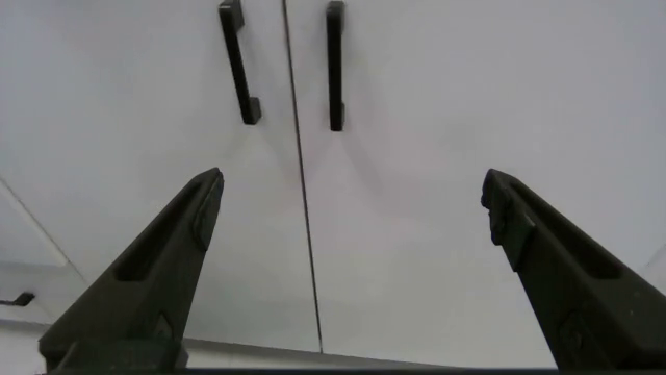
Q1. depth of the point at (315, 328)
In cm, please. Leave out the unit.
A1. 57.9

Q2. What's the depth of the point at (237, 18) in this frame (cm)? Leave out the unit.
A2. 25.7

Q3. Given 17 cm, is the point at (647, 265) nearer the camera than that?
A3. Nope.

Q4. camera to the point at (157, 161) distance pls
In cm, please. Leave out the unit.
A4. 38.1

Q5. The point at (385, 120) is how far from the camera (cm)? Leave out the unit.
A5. 31.6

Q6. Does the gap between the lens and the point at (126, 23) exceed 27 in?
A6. Nope.

